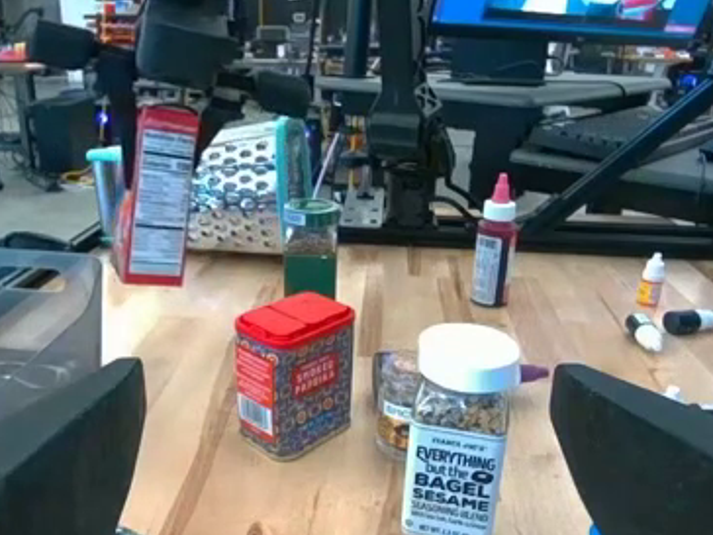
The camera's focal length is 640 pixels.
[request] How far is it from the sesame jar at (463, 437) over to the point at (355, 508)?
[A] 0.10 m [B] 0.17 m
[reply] A
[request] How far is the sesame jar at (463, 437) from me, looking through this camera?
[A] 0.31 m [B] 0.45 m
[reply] A
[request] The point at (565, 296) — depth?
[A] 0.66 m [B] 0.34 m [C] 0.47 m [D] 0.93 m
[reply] A
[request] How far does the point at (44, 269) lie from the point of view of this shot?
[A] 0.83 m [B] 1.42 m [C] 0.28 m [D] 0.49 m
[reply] D
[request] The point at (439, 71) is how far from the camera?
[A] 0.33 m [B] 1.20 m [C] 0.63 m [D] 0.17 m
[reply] B
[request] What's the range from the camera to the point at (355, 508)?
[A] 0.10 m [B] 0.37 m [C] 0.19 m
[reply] B
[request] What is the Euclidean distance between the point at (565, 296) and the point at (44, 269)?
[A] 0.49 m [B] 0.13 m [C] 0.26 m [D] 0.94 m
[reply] A
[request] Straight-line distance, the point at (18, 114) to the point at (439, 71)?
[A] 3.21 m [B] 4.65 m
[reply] A
